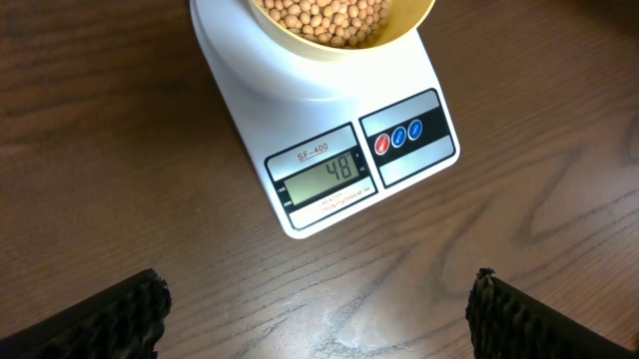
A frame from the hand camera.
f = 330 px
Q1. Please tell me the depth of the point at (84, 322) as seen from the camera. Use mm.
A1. approx. 66 millimetres

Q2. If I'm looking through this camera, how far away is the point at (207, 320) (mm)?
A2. approx. 223 millimetres

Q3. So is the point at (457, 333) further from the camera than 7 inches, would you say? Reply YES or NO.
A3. YES

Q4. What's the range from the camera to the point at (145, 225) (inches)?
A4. approx. 8.5 inches

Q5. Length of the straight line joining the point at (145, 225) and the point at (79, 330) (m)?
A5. approx. 0.168 metres

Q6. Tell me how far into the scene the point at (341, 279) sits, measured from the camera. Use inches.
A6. approx. 9.6 inches

